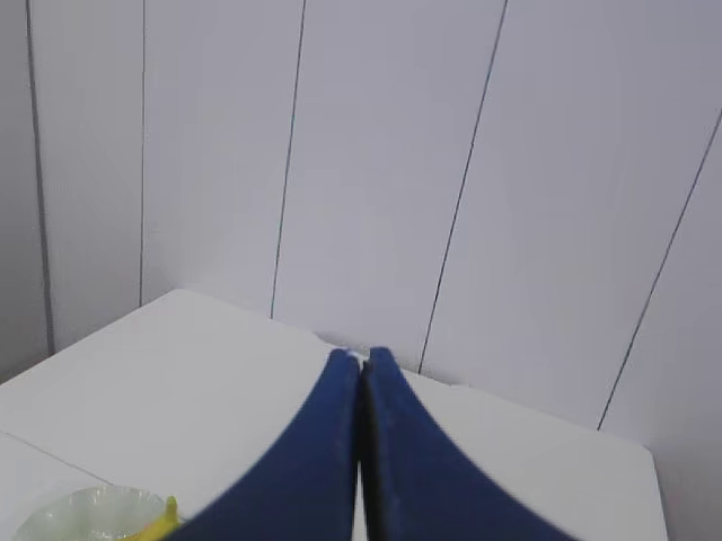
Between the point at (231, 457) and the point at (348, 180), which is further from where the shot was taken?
The point at (348, 180)
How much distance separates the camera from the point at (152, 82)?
4 ft
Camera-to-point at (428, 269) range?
4 ft
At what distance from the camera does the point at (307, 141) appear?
4 ft
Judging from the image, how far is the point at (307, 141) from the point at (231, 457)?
2 ft
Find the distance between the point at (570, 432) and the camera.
4 ft
